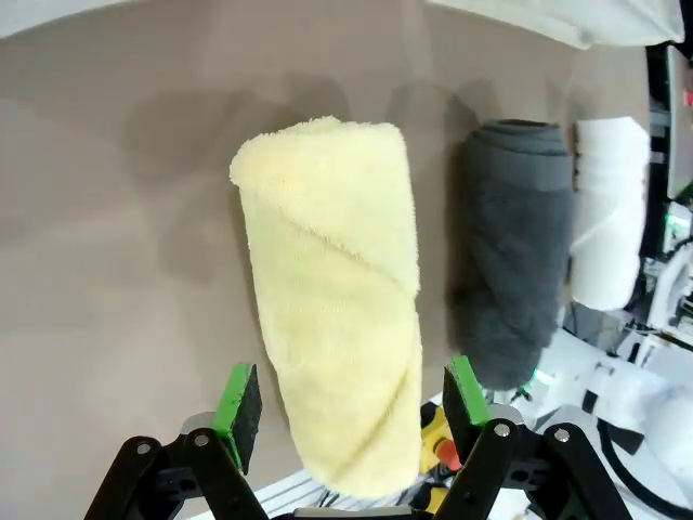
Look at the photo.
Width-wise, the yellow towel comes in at 8cm.
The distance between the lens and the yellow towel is 16cm.
